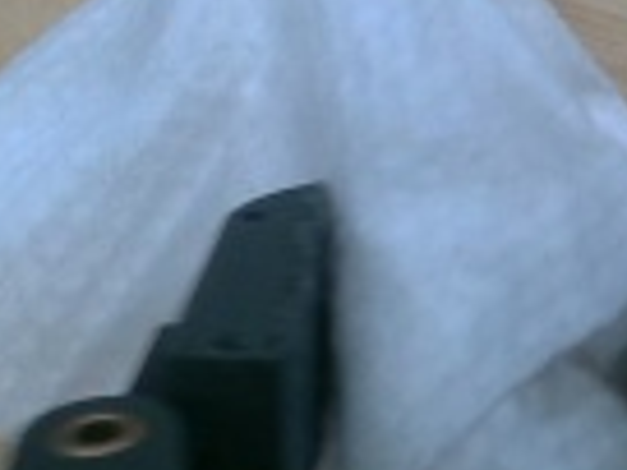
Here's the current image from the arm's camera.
Given 20 centimeters, is the crumpled white wipe located at (x=361, y=89) nearer the camera than that? Yes
Depth to point (x=320, y=260), please. About 9 centimeters
Which one is more distant from the lens: point (x=394, y=135) or point (x=80, y=449)? Point (x=394, y=135)
